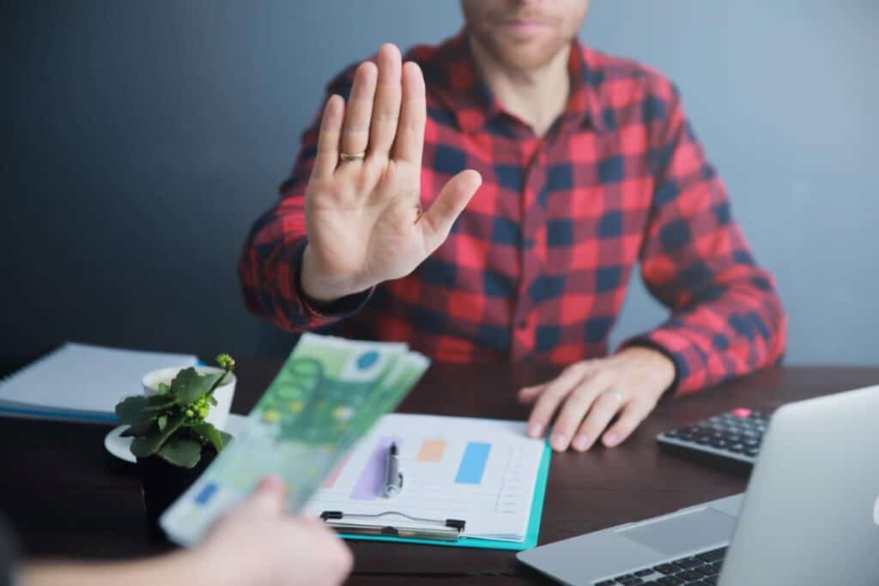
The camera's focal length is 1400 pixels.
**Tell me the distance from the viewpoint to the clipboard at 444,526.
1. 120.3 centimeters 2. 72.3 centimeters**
1. 120.3 centimeters

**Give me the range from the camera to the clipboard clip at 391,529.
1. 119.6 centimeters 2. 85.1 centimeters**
1. 119.6 centimeters

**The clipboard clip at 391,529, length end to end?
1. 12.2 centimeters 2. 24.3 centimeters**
1. 12.2 centimeters

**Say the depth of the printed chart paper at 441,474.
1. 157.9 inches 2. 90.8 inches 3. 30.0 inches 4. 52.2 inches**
4. 52.2 inches

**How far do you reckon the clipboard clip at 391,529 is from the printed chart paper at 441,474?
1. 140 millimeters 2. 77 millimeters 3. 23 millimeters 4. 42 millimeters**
1. 140 millimeters

